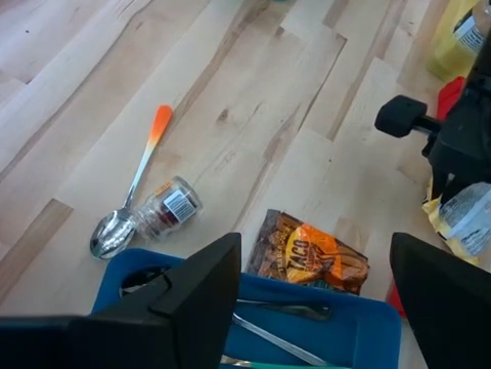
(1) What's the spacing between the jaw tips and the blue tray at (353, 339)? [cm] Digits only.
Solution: 28
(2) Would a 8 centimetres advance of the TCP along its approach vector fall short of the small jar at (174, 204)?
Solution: yes
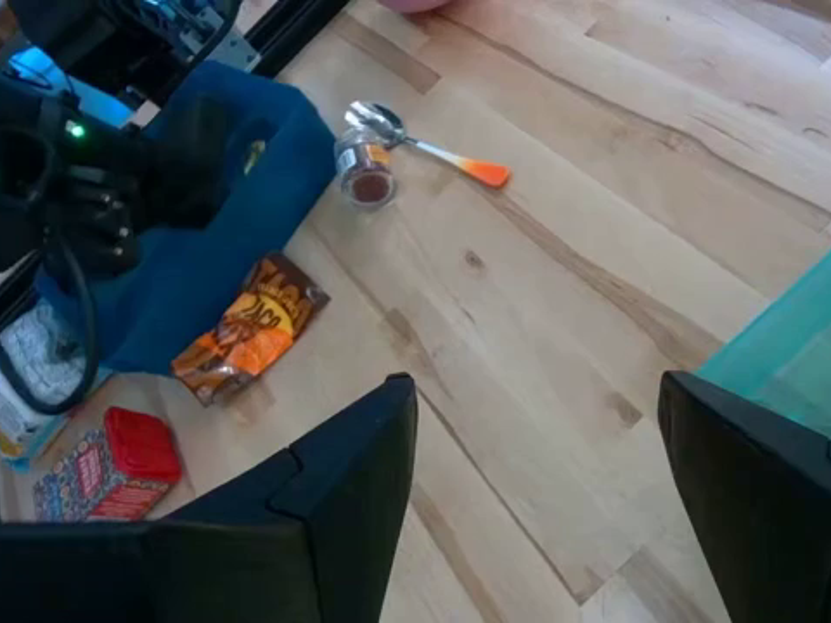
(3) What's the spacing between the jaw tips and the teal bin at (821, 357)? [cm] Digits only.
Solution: 21
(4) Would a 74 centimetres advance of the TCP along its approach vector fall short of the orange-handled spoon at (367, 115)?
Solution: no
